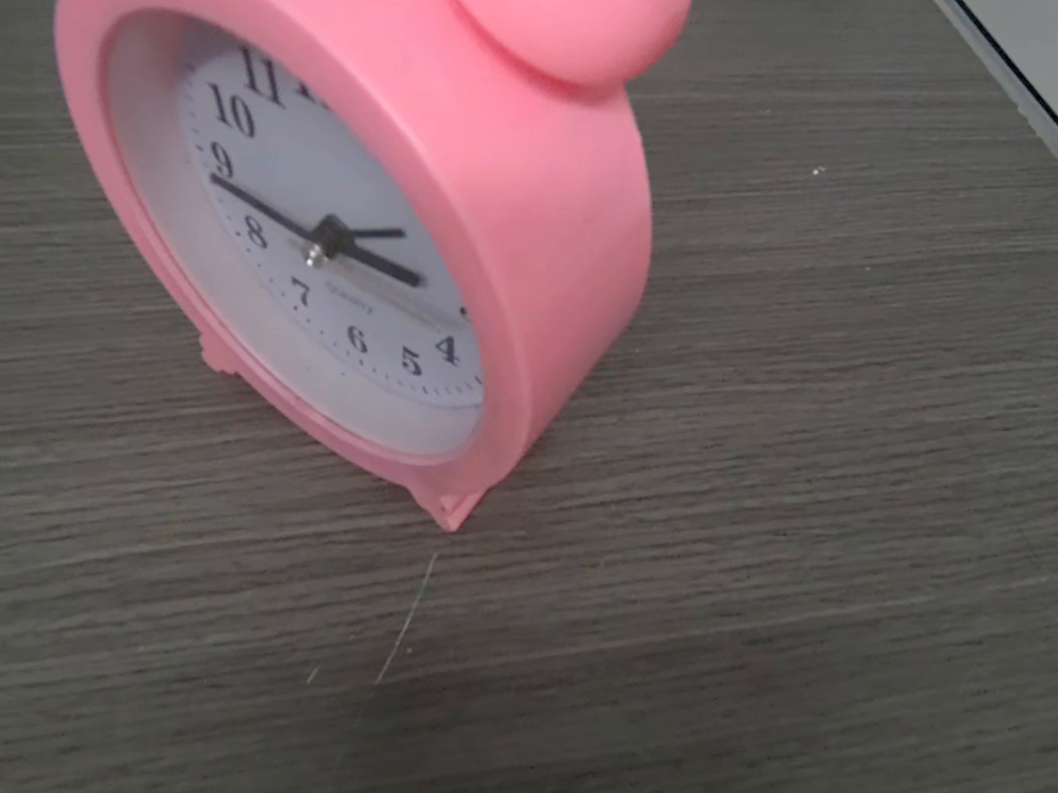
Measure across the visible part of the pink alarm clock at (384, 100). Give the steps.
Actual size ≈ 9.3 cm
Endpoints: (58, 48), (640, 142)
Apparent size = √((640 − 58)² + (142 − 48)²) = 590 px
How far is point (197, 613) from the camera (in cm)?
15.5
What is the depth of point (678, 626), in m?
0.163
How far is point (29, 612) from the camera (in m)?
0.152
